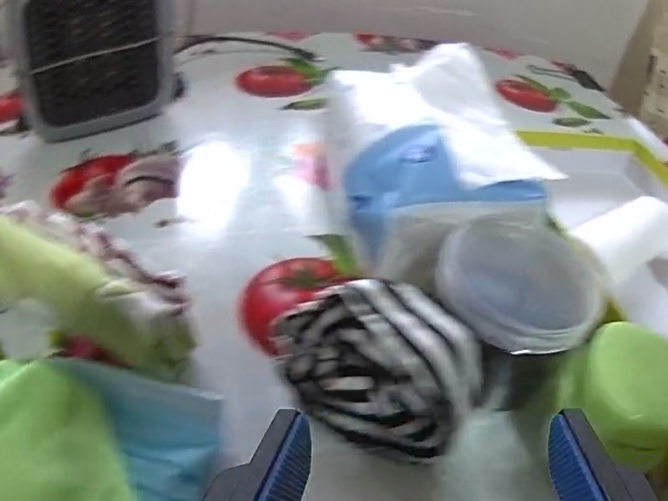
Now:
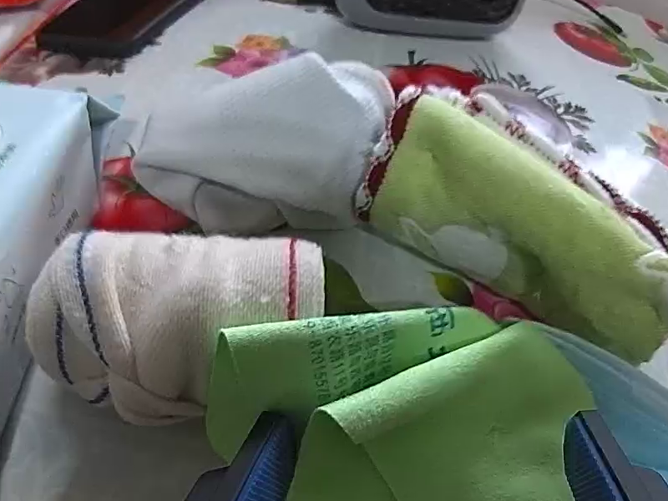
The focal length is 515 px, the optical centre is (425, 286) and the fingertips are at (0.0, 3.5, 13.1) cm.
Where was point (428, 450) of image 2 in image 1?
out of view
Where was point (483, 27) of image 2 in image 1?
[144, 109]
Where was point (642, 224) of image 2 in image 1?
[121, 261]
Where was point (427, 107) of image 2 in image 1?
out of view
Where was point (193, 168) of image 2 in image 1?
out of view
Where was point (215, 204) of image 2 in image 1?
out of view
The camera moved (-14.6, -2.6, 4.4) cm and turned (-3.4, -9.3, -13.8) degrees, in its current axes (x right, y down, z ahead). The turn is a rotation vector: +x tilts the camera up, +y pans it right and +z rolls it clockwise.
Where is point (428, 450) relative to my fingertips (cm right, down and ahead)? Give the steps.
Match in image 1: out of view, so can't triangulate
Depth ~ 11.9 cm
Right of the camera = (x - centre x) * depth / focal length = (428 - 425) * 11.9 / 515 = 0.1 cm
Down from the camera = (y - centre y) * depth / focal length = (450 - 286) * 11.9 / 515 = 3.8 cm
Offset = (right, down, depth) - fingertips = (0.1, 3.8, 11.9) - (0.0, 3.5, 13.1) = (0.1, 0.3, -1.2) cm
Between the fingers? yes
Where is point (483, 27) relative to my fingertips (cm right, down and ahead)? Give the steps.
Match in image 1: (144, 109)
Lens distortion: too large to triangulate
Depth ~ 28.2 cm
Right of the camera ~ 3.5 cm
Down from the camera ~ -15.6 cm
Offset = (right, down, depth) - fingertips = (3.5, -15.6, 28.2) - (0.0, 3.5, 13.1) = (3.5, -19.1, 15.1) cm
Between the fingers? no
